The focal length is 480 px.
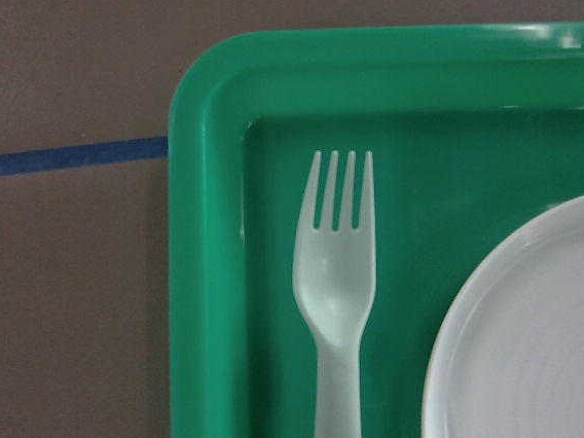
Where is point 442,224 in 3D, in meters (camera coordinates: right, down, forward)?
(0.064, 0.002, 0.202)

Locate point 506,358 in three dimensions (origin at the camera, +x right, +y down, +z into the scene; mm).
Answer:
(87, 57, 192)

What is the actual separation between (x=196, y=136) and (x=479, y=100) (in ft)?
0.386

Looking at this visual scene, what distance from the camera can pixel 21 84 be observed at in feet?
0.720

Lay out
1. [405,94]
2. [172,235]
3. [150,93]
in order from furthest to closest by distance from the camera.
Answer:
[150,93]
[405,94]
[172,235]

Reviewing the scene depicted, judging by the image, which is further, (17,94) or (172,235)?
(17,94)

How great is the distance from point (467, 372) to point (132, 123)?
0.178 metres

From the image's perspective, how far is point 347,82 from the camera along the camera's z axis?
189mm

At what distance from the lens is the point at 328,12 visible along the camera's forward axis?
214 mm

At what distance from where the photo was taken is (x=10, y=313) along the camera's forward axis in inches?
8.34

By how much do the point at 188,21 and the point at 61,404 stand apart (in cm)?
17.9

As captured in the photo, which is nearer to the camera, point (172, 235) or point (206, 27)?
point (172, 235)

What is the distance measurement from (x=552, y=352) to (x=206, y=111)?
167 millimetres

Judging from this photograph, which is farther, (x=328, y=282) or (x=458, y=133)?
(x=458, y=133)

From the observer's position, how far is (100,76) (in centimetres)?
21.8

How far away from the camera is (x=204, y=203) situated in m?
0.174

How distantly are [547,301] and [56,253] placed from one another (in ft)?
0.690

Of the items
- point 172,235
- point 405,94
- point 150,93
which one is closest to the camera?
point 172,235

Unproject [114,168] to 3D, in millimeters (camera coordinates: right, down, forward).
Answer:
(-79, -23, 215)

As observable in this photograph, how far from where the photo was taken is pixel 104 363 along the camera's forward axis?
0.208 meters

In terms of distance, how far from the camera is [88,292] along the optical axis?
0.692ft

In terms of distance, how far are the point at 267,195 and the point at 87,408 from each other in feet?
0.395

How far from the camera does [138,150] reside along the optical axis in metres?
0.214
